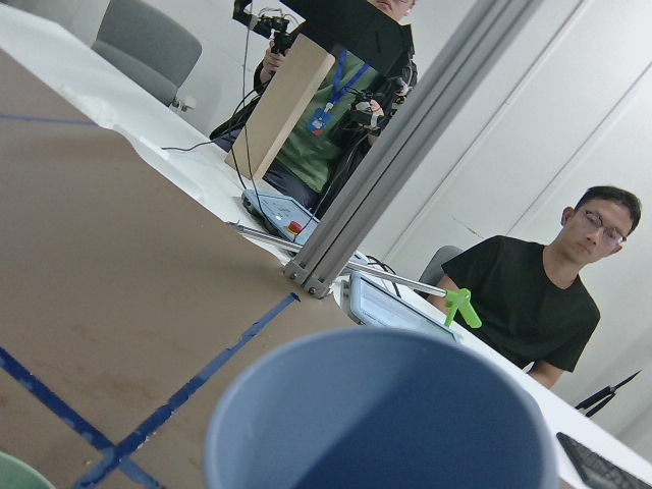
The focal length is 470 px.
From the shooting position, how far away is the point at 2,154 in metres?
0.484

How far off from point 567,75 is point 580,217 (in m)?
1.129

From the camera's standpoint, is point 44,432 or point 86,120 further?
point 86,120

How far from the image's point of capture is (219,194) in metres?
1.073

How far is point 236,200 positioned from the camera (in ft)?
3.630

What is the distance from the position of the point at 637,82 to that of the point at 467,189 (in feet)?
2.951

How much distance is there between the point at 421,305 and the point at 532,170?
1.464 m

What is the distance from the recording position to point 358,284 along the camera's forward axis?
1.012 metres

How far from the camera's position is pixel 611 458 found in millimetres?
1118

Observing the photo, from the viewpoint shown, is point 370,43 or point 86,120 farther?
point 370,43

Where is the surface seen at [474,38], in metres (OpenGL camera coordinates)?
(0.167, 0.233, -0.535)

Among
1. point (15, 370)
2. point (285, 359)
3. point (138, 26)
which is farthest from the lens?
point (138, 26)

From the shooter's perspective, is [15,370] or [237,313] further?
[237,313]

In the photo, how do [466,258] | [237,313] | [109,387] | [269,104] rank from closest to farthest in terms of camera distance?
[109,387], [237,313], [269,104], [466,258]

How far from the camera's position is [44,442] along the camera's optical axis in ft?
0.867

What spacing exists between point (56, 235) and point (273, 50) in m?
1.165

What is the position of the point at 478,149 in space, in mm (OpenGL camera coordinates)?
(764, 474, -2385)

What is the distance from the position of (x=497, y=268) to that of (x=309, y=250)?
1.043 meters

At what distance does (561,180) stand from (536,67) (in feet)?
1.837

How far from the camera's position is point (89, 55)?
1.389m

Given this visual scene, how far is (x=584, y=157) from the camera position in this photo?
89.91 inches

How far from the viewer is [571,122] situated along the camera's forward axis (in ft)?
7.440

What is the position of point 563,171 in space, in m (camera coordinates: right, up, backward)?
(1.161, 0.350, -2.311)
